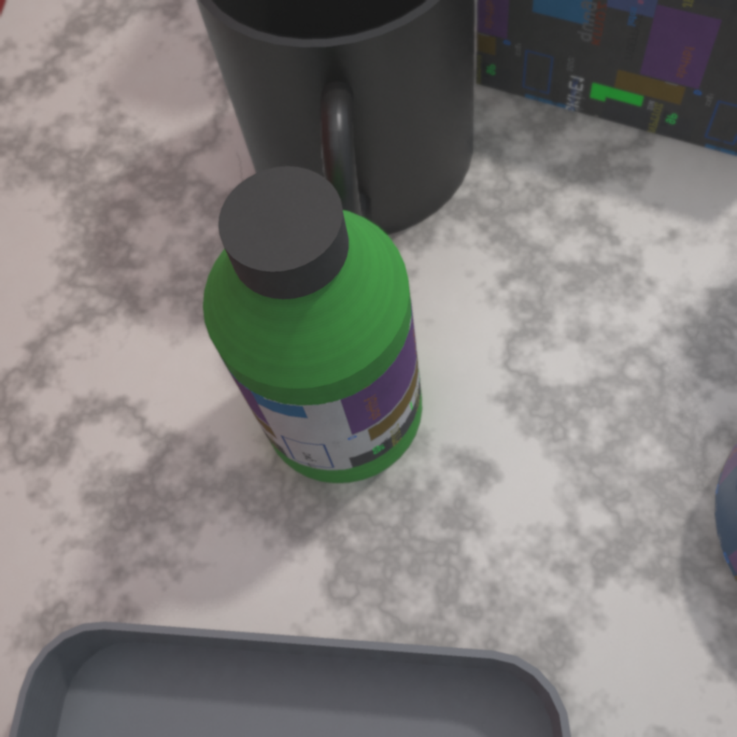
Operator: Work out how much farther the mug at <365, 74> lies from the camera than the bottle at <315, 326> does.
A: 3.0 centimetres B: 4.5 centimetres C: 6.9 centimetres
Robot: B
Operator: Which one is farther, camera-wise: the point at <67, 227> or the point at <369, 709>?
A: the point at <369, 709> B: the point at <67, 227>
Robot: B
Operator: Length of the straight line joining the point at <67, 227> and the bottle at <315, 326>?
A: 18.5 centimetres B: 141.0 centimetres C: 36.4 centimetres D: 71.7 centimetres
Robot: A
Operator: Check whether the distance from the camera to the point at <34, 515> is below 50 centimetres.
A: Yes B: No
Robot: A
Operator: What is the true 3D distance from the mug at <365, 74> to the point at <170, 357>?
A: 3.8 centimetres B: 5.7 centimetres C: 13.0 centimetres D: 8.6 centimetres
Robot: C
Operator: Depth of the point at <170, 357> from the viewer?
A: 32.9 centimetres B: 65.2 centimetres
Robot: A
Operator: The point at <219, 371> is how far from the camera?
A: 32.4 centimetres B: 70.8 centimetres C: 14.8 centimetres D: 6.8 centimetres
Robot: A
